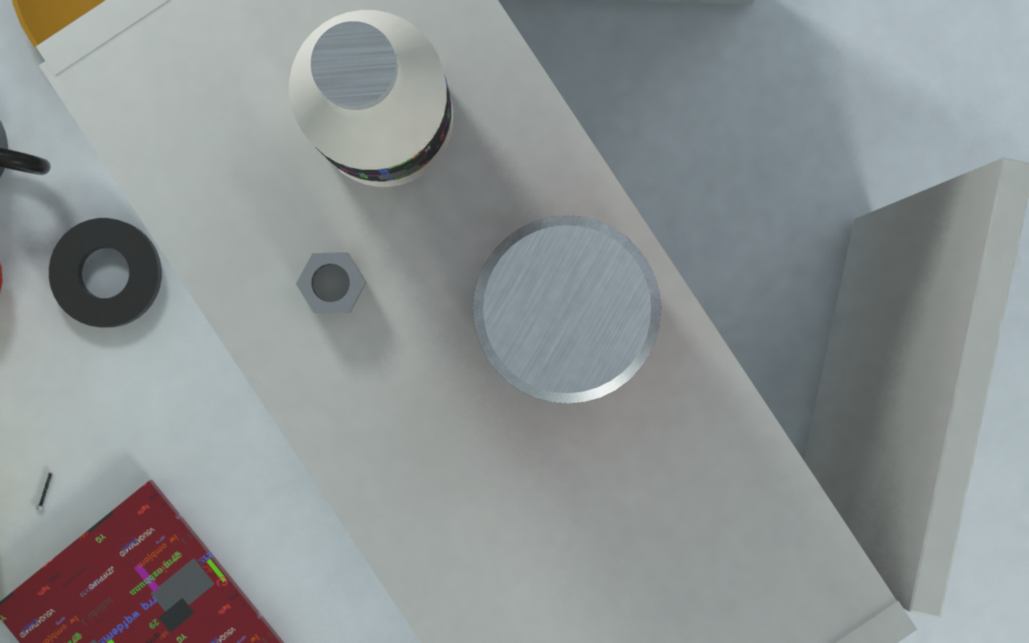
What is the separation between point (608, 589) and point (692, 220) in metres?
0.602

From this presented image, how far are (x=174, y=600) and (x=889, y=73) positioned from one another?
1.814 ft

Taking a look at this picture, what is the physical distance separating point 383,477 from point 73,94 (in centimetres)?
21.2

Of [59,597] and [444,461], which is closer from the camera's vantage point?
[444,461]

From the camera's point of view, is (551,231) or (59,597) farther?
(59,597)

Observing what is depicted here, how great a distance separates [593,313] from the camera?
1.146 metres

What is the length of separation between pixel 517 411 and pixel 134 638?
0.619m

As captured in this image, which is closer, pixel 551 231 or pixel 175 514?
pixel 551 231

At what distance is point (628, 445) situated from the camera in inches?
49.41

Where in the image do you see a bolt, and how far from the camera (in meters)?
[44, 493], 1.820 meters

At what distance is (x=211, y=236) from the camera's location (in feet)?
4.123

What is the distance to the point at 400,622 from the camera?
5.978ft

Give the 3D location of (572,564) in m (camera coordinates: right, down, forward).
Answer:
(0.025, 0.104, 1.255)

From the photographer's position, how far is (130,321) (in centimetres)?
181.3

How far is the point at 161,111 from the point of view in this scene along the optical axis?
4.125 ft

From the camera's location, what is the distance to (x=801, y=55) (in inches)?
71.88

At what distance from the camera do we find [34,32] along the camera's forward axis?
1.794 m

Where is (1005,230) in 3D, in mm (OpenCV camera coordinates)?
(211, -39, 1256)
